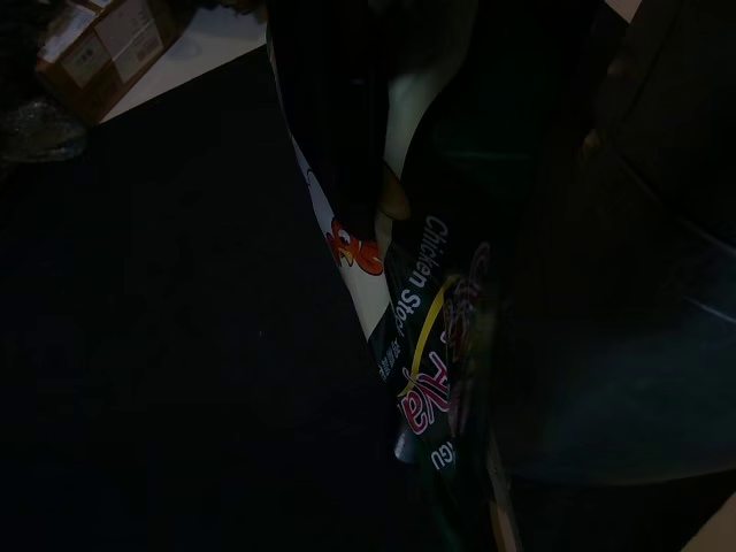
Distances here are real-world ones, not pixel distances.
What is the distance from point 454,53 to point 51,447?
1.600 feet

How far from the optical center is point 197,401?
1.368ft

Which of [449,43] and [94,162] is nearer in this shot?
[449,43]

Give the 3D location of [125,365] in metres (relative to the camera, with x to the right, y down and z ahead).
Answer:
(-0.227, 0.088, 0.434)

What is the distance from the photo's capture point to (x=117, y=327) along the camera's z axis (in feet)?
1.464

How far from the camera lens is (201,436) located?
40.6 cm

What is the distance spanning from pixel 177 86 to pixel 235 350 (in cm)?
32.8

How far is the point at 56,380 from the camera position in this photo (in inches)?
17.07

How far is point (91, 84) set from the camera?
0.517m

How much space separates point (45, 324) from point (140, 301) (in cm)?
9.5

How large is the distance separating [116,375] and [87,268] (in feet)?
0.386

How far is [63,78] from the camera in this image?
496 mm

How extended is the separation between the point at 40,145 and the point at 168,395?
0.321 metres

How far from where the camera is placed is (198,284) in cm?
45.6

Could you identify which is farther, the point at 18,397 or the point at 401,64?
the point at 18,397

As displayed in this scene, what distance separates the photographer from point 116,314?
451 mm

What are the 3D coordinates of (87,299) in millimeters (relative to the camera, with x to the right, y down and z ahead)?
(-276, 28, 458)

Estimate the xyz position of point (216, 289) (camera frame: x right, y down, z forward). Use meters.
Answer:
(-0.147, 0.018, 0.453)

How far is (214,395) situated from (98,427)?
110mm

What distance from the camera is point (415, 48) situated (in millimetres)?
83

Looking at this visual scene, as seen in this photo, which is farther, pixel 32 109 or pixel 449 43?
pixel 32 109
